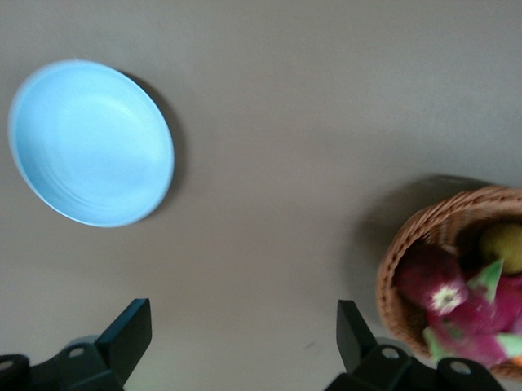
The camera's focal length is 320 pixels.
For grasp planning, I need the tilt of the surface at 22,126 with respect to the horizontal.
Around 41 degrees.

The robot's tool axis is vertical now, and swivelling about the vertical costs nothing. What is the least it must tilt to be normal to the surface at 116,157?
Around 4 degrees.

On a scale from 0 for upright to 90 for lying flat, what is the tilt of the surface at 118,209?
Around 65 degrees.

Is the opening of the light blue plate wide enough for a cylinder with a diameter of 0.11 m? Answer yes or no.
Yes.

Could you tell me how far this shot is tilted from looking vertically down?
Around 17 degrees.

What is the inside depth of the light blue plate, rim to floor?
Around 0.02 m.

